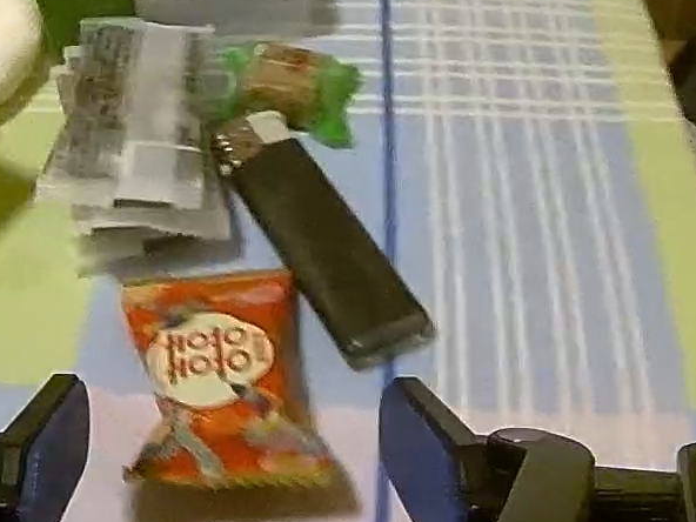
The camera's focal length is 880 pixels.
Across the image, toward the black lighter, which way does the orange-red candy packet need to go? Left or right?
right
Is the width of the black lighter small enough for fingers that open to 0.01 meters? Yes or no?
no
